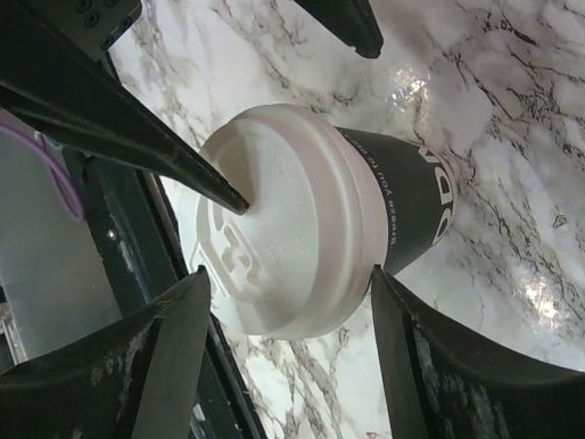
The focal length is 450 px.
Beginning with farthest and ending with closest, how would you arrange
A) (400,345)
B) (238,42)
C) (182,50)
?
(182,50)
(238,42)
(400,345)

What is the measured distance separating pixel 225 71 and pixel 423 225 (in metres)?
0.212

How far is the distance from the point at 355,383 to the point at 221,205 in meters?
0.193

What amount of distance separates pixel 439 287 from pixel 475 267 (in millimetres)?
24

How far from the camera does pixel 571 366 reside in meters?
0.206

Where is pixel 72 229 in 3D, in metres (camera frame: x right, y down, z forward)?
(-0.270, 0.012, 0.555)

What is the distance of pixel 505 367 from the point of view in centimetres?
6.9

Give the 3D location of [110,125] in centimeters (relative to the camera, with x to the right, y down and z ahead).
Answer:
(-4.9, -2.5, 12.1)

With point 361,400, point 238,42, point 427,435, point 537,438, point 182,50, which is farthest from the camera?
point 182,50

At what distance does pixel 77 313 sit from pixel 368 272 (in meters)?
0.540

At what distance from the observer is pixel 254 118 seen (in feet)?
0.514

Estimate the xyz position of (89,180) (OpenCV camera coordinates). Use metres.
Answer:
(-0.226, -0.044, 0.503)

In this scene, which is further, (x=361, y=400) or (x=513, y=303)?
(x=361, y=400)

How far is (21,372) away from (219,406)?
1.201 feet

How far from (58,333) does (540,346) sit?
2.082 feet

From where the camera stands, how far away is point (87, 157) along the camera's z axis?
48.8 cm

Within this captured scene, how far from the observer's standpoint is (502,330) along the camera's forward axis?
22.6cm

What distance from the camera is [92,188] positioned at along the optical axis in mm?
501

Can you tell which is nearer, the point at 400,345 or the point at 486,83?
the point at 400,345

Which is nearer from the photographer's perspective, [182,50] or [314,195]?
[314,195]

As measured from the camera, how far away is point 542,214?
206mm

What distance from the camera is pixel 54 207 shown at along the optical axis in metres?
0.583

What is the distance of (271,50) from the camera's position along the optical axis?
0.997ft
